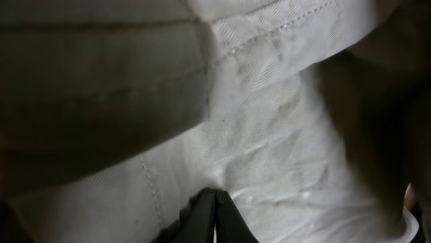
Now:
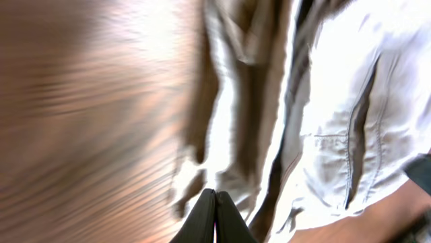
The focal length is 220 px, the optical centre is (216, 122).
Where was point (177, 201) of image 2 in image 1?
out of view
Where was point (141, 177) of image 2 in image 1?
out of view
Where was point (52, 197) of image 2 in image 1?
out of view
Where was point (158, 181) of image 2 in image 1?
out of view
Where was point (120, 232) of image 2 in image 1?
out of view
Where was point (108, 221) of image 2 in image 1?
out of view
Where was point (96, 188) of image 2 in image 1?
out of view
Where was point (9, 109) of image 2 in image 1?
out of view
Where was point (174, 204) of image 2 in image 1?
out of view
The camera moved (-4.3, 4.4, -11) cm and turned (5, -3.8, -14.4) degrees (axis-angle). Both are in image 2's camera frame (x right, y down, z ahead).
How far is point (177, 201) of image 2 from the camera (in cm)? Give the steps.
In image 1: out of view, so can't triangulate
Depth by eye ≈ 19.8 cm
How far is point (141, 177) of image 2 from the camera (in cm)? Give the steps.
In image 1: out of view, so can't triangulate
Depth by eye ≈ 17.4 cm
